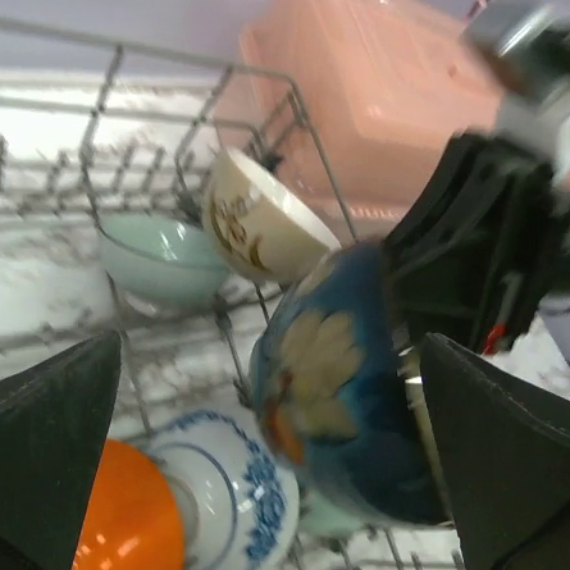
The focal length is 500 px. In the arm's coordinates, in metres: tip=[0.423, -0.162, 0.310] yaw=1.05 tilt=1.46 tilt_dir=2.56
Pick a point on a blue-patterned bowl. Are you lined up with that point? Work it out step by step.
Blue-patterned bowl: pixel (329, 401)
Spot straight below the gripper: (115, 462)
Error right in the picture ≈ 0.033 m
Error up in the picture ≈ -0.006 m, after correcting for the viewing angle (in raw pixels, the point is above the landing spot)
Picture right, in the arm's axes = (cos(yaw), sin(yaw)) = (cos(1.05), sin(1.05)) = (0.498, 0.867)
Picture up, in the arm's axes = (-sin(yaw), cos(yaw)) = (-0.867, 0.498)
Move = error right × picture right + error up × picture up = 0.033 × (0.498, 0.867) + (-0.006) × (-0.867, 0.498) = (0.022, 0.026) m
Target = tip + move = (0.423, -0.162) + (0.022, 0.026) = (0.445, -0.136) m
Distance to move = √(0.022² + 0.026²) = 0.034 m
Lined up (within 0.02 m)? 0.034 ≥ 0.02, so no
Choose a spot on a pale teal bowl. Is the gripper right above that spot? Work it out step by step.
Pale teal bowl: pixel (155, 268)
Spot straight below the gripper: (115, 462)
Error right in the picture ≈ 0.004 m
Error up in the picture ≈ 0.134 m
Picture right, in the arm's axes = (cos(yaw), sin(yaw)) = (cos(1.05), sin(1.05)) = (0.498, 0.867)
Picture up, in the arm's axes = (-sin(yaw), cos(yaw)) = (-0.867, 0.498)
Move = error right × picture right + error up × picture up = 0.004 × (0.498, 0.867) + 0.134 × (-0.867, 0.498) = (-0.114, 0.070) m
Target = tip + move = (0.423, -0.162) + (-0.114, 0.070) = (0.309, -0.092) m
Distance to move = √((-0.114)² + 0.070²) = 0.134 m
Lined up (within 0.02 m)? 0.134 ≥ 0.02, so no
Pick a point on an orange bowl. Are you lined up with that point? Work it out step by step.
Orange bowl: pixel (130, 542)
Spot straight below the gripper: (115, 462)
Error right in the picture ≈ 0.013 m
Error up in the picture ≈ -0.040 m
Picture right, in the arm's axes = (cos(yaw), sin(yaw)) = (cos(1.05), sin(1.05)) = (0.498, 0.867)
Picture up, in the arm's axes = (-sin(yaw), cos(yaw)) = (-0.867, 0.498)
Move = error right × picture right + error up × picture up = 0.013 × (0.498, 0.867) + (-0.040) × (-0.867, 0.498) = (0.041, -0.009) m
Target = tip + move = (0.423, -0.162) + (0.041, -0.009) = (0.464, -0.171) m
Distance to move = √(0.041² + (-0.009)²) = 0.042 m
Lined up (within 0.02 m)? 0.042 ≥ 0.02, so no
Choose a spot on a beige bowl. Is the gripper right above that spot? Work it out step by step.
Beige bowl: pixel (269, 236)
Spot straight below the gripper: (115, 462)
Error right in the picture ≈ 0.063 m
Error up in the picture ≈ 0.147 m
Picture right, in the arm's axes = (cos(yaw), sin(yaw)) = (cos(1.05), sin(1.05)) = (0.498, 0.867)
Picture up, in the arm's axes = (-sin(yaw), cos(yaw)) = (-0.867, 0.498)
Move = error right × picture right + error up × picture up = 0.063 × (0.498, 0.867) + 0.147 × (-0.867, 0.498) = (-0.096, 0.128) m
Target = tip + move = (0.423, -0.162) + (-0.096, 0.128) = (0.327, -0.034) m
Distance to move = √((-0.096)² + 0.128²) = 0.160 m
Lined up (within 0.02 m)? 0.160 ≥ 0.02, so no
